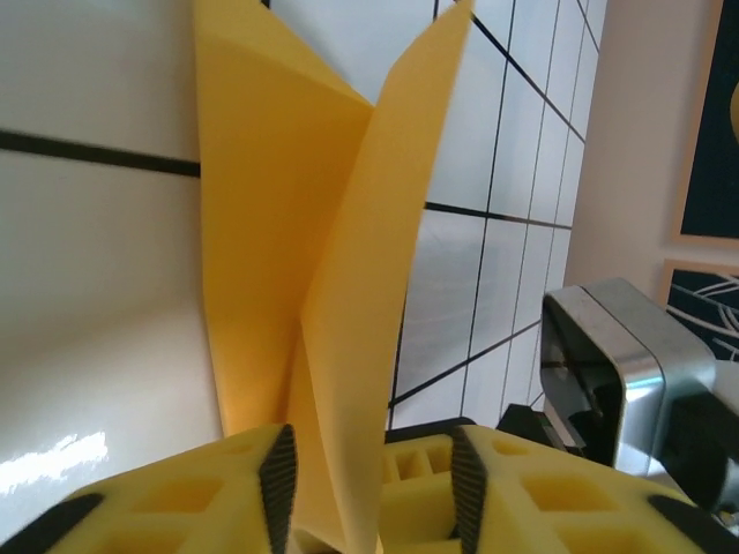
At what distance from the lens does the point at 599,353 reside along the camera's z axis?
0.358 feet

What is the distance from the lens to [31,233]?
3.58 inches

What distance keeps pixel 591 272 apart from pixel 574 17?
0.991ft

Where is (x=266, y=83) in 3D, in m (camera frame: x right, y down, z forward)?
(-0.028, -0.055, 0.127)

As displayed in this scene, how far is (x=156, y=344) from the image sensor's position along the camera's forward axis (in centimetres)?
11.8

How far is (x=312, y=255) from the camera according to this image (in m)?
0.153

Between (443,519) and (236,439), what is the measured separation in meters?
0.080

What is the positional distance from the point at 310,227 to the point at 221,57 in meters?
0.055

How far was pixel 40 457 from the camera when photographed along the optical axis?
0.099 metres

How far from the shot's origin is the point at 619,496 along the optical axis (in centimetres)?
6.3

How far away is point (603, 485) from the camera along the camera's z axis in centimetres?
6.6

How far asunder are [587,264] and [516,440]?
56.3 cm

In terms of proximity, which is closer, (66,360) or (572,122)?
(66,360)

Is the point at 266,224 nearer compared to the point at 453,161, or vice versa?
the point at 266,224

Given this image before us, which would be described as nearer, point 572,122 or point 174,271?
point 174,271

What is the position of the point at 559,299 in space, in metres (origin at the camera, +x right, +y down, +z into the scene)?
(0.054, 0.006, 0.128)

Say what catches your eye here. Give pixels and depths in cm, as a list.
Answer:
- paper (277, 231): 14.1 cm

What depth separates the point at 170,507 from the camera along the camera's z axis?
71mm
